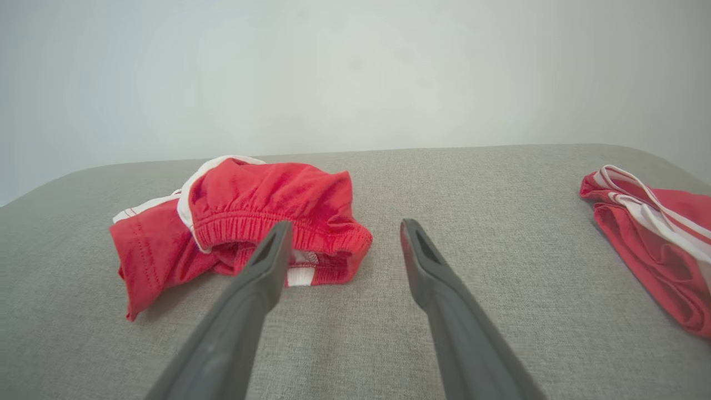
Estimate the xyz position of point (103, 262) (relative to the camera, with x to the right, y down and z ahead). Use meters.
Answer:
(-0.235, 0.039, 0.244)

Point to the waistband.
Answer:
(266, 230)

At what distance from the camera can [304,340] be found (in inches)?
6.79

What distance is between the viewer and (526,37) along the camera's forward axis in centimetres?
44.2

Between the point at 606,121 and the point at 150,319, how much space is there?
0.735 meters

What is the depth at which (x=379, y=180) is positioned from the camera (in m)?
0.326

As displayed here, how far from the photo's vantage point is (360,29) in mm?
467

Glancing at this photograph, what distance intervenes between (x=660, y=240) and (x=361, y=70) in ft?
1.574

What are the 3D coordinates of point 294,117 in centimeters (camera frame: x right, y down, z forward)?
(-12.8, -21.4, 56.2)

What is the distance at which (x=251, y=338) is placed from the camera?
0.075m

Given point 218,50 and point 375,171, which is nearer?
point 375,171

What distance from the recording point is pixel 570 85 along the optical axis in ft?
1.543

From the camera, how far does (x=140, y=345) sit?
0.180 meters

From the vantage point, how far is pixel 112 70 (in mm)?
544

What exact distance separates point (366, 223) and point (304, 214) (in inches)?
3.89

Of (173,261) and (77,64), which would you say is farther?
(77,64)

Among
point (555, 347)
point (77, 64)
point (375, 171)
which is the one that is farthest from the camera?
point (77, 64)

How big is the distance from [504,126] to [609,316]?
44.9 cm
